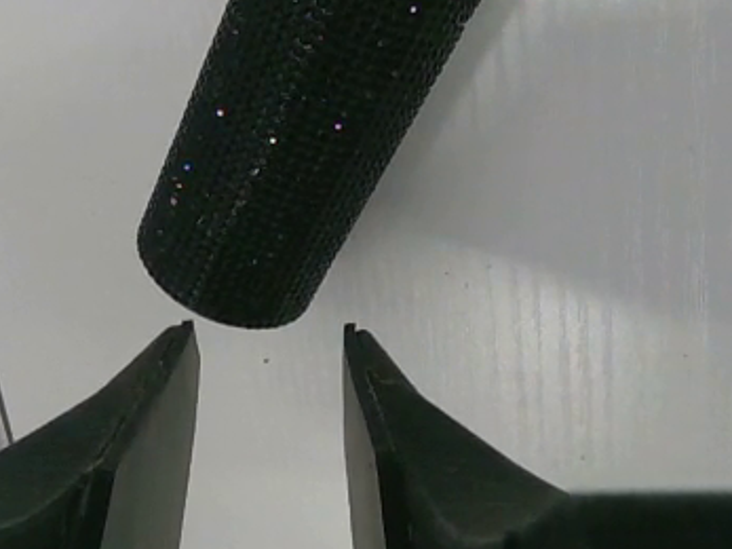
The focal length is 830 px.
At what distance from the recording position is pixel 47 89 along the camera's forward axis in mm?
194

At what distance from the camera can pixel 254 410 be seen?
0.21m

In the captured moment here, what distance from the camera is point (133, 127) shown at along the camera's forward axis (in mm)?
189

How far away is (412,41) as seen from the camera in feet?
0.42

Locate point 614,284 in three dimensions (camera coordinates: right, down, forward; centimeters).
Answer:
(4.8, 0.2, 16.3)

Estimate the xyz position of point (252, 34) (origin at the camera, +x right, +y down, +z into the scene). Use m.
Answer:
(-0.019, -0.039, 0.133)

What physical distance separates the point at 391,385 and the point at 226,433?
11.1 centimetres

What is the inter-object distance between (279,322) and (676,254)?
0.07 m

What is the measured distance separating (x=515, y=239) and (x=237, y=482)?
0.339 ft

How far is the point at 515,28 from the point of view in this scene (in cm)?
15.1

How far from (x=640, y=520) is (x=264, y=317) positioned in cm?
12.7

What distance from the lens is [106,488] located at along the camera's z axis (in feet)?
0.26

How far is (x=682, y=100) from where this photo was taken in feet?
0.48

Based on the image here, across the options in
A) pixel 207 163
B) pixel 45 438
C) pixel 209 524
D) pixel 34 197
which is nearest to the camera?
pixel 45 438

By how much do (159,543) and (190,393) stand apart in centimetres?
3.2

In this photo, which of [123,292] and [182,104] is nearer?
[182,104]

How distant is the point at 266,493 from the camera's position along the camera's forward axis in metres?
0.22

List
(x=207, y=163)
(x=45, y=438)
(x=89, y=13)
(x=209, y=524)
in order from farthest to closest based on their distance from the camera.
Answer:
(x=209, y=524)
(x=89, y=13)
(x=207, y=163)
(x=45, y=438)

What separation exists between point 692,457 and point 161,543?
11.0 cm

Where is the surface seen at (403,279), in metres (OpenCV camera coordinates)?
(0.008, 0.001, 0.178)

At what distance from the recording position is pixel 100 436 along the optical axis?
9.2 centimetres

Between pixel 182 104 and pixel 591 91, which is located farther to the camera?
pixel 182 104

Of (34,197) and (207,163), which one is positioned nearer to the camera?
(207,163)
